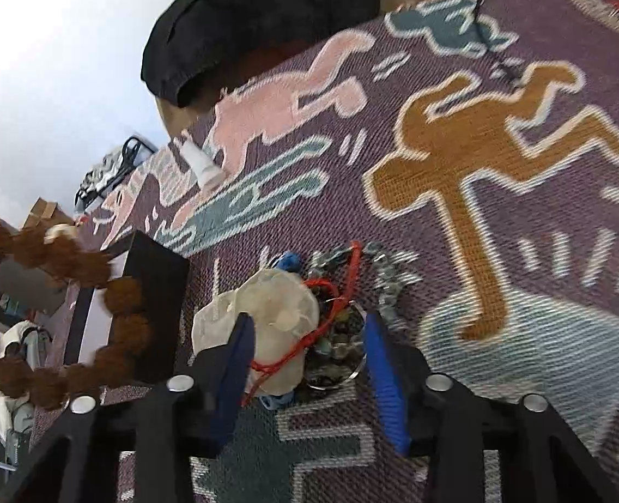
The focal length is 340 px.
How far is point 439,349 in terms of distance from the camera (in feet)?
0.485

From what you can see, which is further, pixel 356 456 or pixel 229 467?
pixel 229 467

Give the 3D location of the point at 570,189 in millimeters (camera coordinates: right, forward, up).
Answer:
(142, 138, 31)

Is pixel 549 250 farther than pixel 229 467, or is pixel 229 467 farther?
pixel 229 467

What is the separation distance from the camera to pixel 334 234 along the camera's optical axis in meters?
0.216

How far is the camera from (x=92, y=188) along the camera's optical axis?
1657 mm

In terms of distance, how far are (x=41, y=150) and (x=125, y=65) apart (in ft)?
3.013

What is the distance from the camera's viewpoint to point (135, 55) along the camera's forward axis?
4.279 feet

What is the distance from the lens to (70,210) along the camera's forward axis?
209.7 cm

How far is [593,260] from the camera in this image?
119 mm

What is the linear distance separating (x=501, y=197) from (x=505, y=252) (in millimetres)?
34

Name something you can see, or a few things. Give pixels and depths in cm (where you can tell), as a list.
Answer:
- bracelet (50,311)
- box (156,307): 24.2 cm

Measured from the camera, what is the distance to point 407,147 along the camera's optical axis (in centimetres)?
21.3

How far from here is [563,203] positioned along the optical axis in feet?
0.456

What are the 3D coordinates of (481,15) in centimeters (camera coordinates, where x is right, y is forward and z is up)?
(16.6, 22.8, 22.2)

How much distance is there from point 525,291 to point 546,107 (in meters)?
0.127

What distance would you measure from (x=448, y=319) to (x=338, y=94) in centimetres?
22.9
